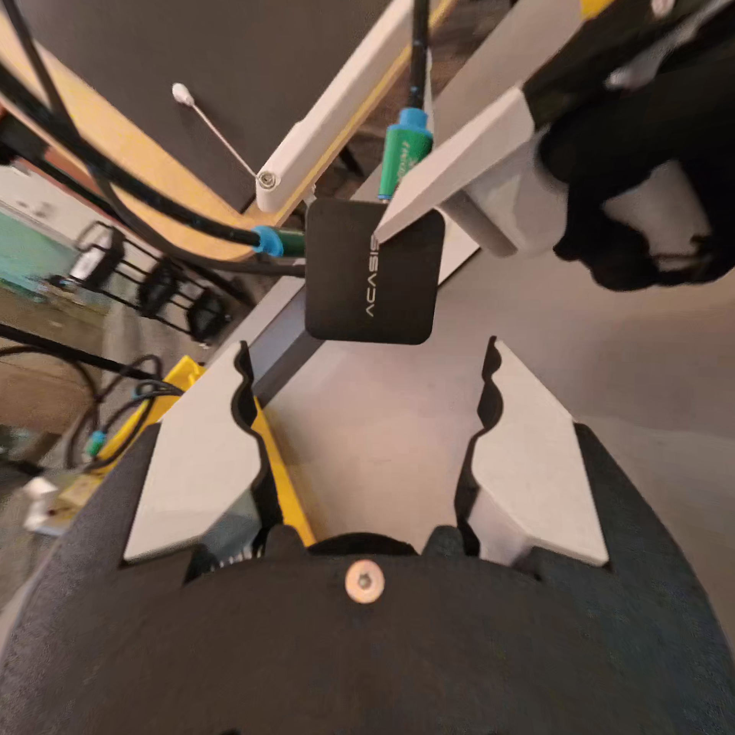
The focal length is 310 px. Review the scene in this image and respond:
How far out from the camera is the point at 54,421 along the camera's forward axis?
260.6 cm

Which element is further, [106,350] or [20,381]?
[106,350]

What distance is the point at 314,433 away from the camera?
0.34 m

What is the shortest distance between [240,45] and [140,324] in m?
3.34

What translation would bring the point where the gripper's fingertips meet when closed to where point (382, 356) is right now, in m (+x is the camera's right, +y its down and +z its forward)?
(0.016, 0.004, 0.176)

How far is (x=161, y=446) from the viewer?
78 mm

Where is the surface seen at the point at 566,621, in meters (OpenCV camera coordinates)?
(0.029, 0.037, 0.045)

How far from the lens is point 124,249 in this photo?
1.53 meters

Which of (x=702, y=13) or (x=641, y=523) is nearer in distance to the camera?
(x=641, y=523)

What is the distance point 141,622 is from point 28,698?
1.5cm

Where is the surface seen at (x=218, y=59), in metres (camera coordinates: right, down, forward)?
(-0.104, -0.214, 0.214)

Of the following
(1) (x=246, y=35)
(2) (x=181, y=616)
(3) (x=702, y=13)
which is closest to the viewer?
(2) (x=181, y=616)

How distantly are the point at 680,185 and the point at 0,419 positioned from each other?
3.78m

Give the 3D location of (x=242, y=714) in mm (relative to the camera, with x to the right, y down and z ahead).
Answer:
(-15, 42, 37)

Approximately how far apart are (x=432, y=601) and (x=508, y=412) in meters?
0.06

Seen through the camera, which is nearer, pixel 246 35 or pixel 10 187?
pixel 246 35

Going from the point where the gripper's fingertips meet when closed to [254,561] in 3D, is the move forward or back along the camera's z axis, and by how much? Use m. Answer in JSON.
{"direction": "back", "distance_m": 0.100}

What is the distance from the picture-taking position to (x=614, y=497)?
66 millimetres

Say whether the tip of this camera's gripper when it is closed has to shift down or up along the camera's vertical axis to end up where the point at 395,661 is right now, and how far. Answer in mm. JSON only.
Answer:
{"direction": "down", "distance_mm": 55}

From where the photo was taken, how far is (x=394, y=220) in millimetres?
123

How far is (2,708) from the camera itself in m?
0.04

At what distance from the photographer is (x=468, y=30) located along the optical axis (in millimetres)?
1801

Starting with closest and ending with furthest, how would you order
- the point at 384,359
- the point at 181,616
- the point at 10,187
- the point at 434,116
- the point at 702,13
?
the point at 181,616
the point at 702,13
the point at 384,359
the point at 434,116
the point at 10,187

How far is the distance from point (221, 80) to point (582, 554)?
317mm

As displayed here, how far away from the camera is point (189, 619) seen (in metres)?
0.04

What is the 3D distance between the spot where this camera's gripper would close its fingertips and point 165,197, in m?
0.09

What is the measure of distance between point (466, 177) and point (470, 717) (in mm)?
136
